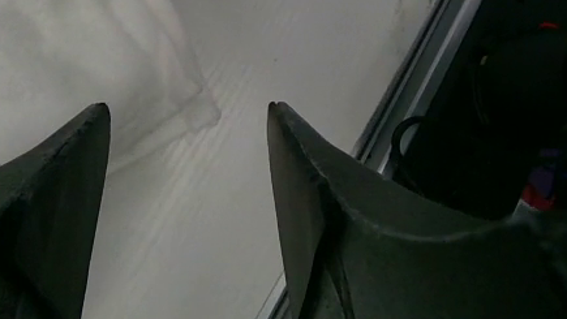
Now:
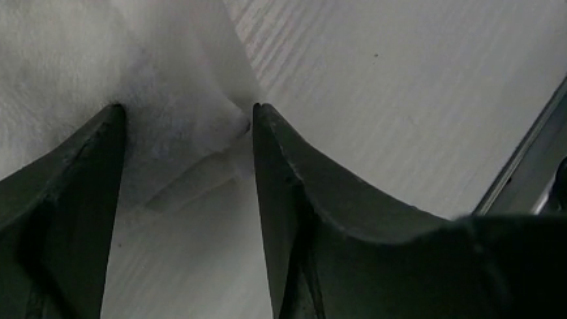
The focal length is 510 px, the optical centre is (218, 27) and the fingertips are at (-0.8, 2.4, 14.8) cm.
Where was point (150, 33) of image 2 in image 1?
[138, 36]
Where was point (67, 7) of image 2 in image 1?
[89, 16]
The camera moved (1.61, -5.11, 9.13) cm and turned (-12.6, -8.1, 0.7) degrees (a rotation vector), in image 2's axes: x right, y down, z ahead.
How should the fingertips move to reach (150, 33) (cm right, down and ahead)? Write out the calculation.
In image 1: (138, 36)
Lens distortion: small
With the camera's turn undone = (138, 36) rotated by (12.6, 8.1, -0.7) degrees = (210, -77)
Parallax in y = -77 - 33 = -110 px
Pixels from centre = -77 - 27 = -104 px
Depth = (focal length · move down - pixels from centre · move ahead) / parallax = (510 · (-5.11) - (-104) · 9.13) / (-110) = (-2606.1 - (-949.52)) / (-110) = -1656.58 / (-110) = 15.1 cm
Right of the camera = (x - centre x) · depth / focal length = (150 - 218) · 15.1 / 510 = -2.0 cm
Down from the camera = (y - centre y) · depth / focal length = (33 - 27) · 15.1 / 510 = 0.2 cm
Offset = (right, down, depth) - fingertips = (-2.0, 0.2, 15.1) - (-0.8, 2.4, 14.8) = (-1.2, -2.2, 0.3) cm
Between the fingers? no
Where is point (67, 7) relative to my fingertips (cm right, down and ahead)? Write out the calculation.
In image 1: (89, 16)
Lens distortion: small
With the camera's turn undone = (89, 16) rotated by (12.6, 8.1, -0.7) degrees = (160, -96)
Parallax in y = -96 - 7 = -103 px
Pixels from centre = -96 - 27 = -123 px
Depth = (focal length · move down - pixels from centre · move ahead) / parallax = (510 · (-5.11) - (-123) · 9.13) / (-103) = (-2606.1 - (-1122.99)) / (-103) = -1483.11 / (-103) = 14.4 cm
Right of the camera = (x - centre x) · depth / focal length = (67 - 218) · 14.4 / 510 = -4.3 cm
Down from the camera = (y - centre y) · depth / focal length = (7 - 27) · 14.4 / 510 = -0.6 cm
Offset = (right, down, depth) - fingertips = (-4.3, -0.6, 14.4) - (-0.8, 2.4, 14.8) = (-3.5, -3.0, -0.4) cm
Between the fingers? no
